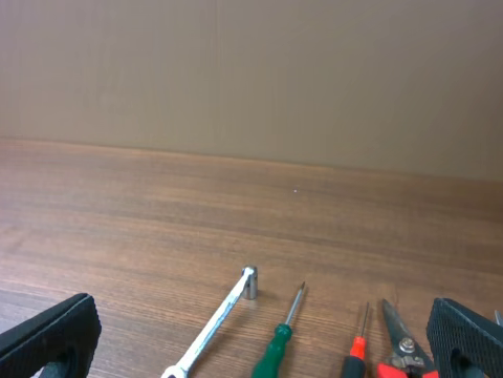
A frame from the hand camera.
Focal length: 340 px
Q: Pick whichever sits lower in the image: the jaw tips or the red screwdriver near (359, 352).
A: the red screwdriver near (359, 352)
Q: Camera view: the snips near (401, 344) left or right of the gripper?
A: right
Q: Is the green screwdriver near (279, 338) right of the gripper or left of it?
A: right
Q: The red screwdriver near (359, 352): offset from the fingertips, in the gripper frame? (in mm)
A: right: 77 millimetres, down: 162 millimetres and forward: 122 millimetres
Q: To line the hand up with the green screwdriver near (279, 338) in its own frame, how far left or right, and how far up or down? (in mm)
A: right: 13 millimetres and down: 159 millimetres
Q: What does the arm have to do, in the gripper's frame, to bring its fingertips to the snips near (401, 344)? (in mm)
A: right: 114 millimetres, down: 164 millimetres and forward: 130 millimetres
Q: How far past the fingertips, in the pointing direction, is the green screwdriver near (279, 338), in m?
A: 0.132 metres
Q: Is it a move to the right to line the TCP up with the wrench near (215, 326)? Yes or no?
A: no
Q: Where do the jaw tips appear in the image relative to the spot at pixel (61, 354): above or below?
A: above
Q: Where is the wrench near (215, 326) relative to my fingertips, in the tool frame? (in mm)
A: left: 43 millimetres, down: 163 millimetres and forward: 149 millimetres
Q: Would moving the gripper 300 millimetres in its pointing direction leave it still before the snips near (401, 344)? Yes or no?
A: no
